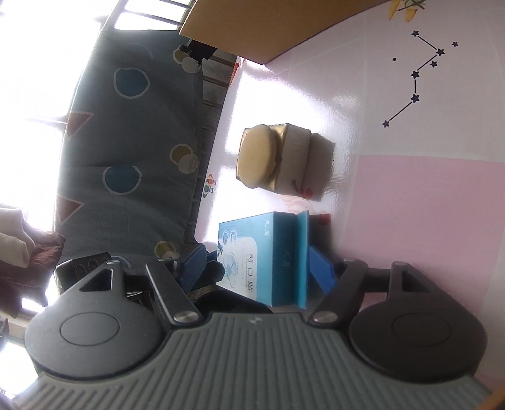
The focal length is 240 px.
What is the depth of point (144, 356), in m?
0.039
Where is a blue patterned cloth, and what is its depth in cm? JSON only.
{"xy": [132, 142], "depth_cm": 116.0}
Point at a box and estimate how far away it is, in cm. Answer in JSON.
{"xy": [268, 252], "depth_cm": 16.4}
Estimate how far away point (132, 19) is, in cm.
100.3
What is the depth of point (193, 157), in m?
1.375
